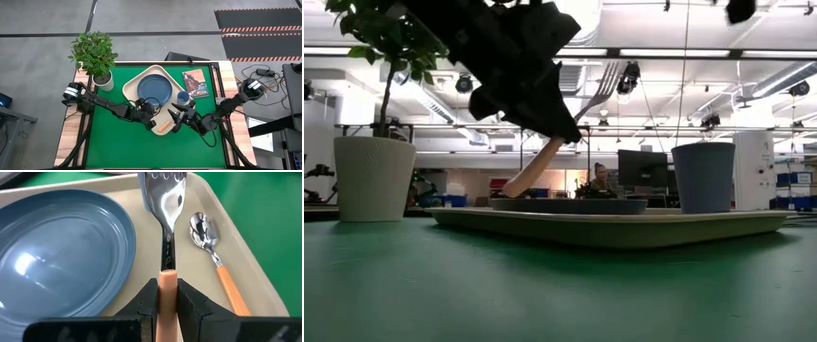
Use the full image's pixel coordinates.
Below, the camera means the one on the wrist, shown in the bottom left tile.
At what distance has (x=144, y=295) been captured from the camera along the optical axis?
7.7cm

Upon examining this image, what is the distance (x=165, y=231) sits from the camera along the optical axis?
0.093 meters

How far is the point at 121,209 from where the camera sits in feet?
0.774

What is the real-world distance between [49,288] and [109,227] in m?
0.124

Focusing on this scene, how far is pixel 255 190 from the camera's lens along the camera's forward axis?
1.032ft

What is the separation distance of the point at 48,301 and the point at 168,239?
195 millimetres

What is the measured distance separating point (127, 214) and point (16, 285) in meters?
0.185

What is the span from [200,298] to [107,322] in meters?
0.053

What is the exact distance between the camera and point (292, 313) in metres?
0.192

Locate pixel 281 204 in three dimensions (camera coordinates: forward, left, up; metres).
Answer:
(0.293, -0.251, 0.105)

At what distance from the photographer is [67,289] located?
20.8 centimetres

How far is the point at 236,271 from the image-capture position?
213 mm

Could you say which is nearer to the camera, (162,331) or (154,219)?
(162,331)

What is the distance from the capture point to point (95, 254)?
0.767 feet

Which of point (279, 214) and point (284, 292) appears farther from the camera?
point (279, 214)

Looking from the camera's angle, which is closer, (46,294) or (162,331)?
(162,331)

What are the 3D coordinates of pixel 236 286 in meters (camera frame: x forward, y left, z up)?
(0.198, -0.109, -0.037)
